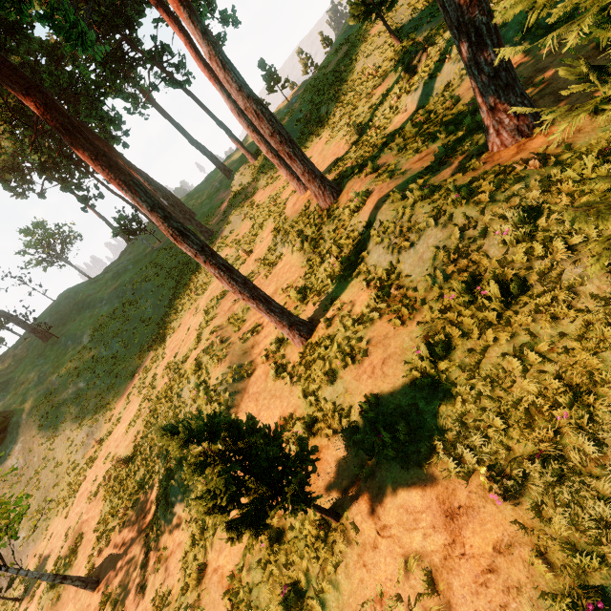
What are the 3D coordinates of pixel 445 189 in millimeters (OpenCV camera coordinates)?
(3398, -2818, 7422)

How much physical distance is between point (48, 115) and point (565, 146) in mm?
10232

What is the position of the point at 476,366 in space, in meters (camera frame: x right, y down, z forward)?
(2.90, 1.03, 5.18)

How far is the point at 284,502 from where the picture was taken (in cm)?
449

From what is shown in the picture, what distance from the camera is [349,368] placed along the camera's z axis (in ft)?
23.3

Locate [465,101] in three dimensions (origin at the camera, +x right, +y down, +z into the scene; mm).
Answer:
(5504, -7016, 10516)

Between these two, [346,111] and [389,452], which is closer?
[389,452]

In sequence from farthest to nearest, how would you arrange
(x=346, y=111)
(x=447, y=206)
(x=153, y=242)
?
(x=153, y=242), (x=346, y=111), (x=447, y=206)

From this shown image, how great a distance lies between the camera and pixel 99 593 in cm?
1169

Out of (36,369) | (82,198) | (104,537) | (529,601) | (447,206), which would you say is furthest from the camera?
(82,198)

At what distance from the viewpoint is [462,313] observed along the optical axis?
570 cm

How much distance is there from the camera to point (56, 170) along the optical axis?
3812cm

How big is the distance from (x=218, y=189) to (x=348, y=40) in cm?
2418

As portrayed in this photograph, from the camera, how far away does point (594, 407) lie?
401 cm

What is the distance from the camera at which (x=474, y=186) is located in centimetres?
650

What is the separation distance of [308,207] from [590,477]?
44.1 feet

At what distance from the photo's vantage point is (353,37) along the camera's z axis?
26406 mm

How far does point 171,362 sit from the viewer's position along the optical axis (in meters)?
18.9

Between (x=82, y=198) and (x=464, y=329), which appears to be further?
(x=82, y=198)

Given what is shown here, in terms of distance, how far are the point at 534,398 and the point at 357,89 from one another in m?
22.4

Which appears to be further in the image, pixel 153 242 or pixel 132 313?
pixel 153 242

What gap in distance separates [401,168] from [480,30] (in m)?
4.23

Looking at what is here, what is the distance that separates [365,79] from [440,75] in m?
9.73
